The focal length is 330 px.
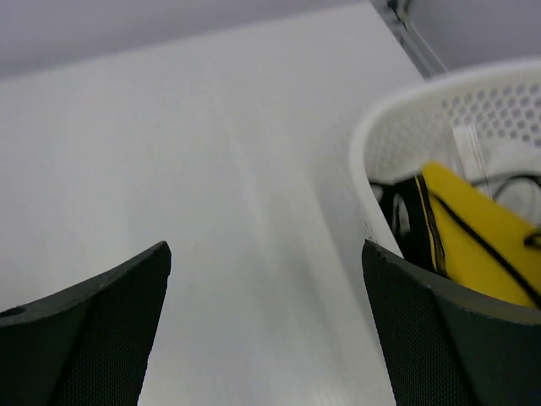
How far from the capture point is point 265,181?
1.027ft

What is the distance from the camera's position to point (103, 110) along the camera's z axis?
1.166 feet

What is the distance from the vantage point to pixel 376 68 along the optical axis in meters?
0.376

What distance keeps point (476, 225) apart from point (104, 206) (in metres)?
0.300

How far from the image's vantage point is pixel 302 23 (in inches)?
16.26

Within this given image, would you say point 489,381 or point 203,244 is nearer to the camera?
point 489,381

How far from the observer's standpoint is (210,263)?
10.99 inches

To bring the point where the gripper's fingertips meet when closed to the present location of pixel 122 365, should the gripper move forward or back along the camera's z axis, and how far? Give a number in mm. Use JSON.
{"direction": "back", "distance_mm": 49}

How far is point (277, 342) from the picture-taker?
0.250 metres

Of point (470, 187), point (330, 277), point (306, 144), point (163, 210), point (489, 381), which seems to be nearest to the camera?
point (489, 381)

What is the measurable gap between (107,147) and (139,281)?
264mm

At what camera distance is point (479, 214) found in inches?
8.51

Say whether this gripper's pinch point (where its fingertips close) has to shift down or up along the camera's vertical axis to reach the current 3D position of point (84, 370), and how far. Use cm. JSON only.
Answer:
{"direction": "down", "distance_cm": 2.0}

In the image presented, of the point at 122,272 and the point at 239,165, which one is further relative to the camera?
the point at 239,165

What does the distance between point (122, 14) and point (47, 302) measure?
0.405 metres

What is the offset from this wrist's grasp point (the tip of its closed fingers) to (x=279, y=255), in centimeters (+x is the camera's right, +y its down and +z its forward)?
(1.1, 2.3, 13.2)

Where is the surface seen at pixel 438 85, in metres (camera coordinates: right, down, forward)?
(0.131, -0.091, 0.253)

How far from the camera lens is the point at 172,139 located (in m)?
0.337

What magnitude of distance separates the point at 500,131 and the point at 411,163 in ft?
0.259

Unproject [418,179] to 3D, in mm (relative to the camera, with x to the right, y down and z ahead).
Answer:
(100, -16, 221)

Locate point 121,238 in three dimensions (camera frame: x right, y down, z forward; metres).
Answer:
(-0.130, 0.030, 0.290)

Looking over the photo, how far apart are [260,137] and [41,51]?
0.966 ft

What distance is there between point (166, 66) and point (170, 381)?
32.7 centimetres

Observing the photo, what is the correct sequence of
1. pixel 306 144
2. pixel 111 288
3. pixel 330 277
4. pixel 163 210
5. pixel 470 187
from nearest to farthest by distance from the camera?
pixel 111 288, pixel 470 187, pixel 330 277, pixel 163 210, pixel 306 144

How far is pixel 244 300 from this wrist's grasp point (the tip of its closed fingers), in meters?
0.130

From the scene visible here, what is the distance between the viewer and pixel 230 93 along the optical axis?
36.3 centimetres

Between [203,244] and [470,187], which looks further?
[203,244]
